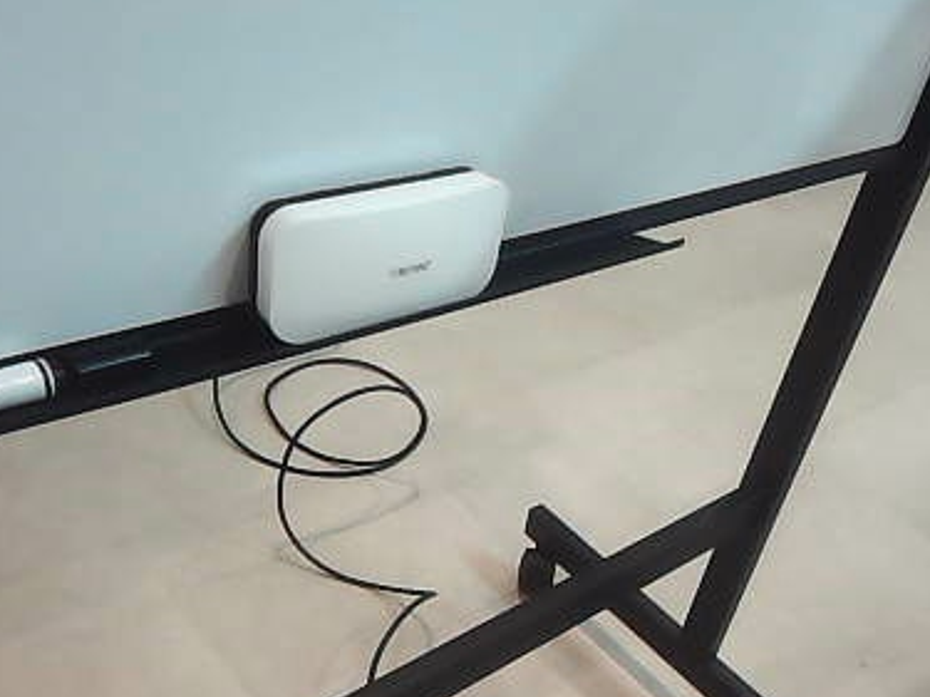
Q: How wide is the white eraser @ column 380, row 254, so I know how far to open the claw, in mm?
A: 62
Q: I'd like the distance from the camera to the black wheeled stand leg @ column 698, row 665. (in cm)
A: 119
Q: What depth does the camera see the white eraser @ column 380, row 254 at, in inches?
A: 20
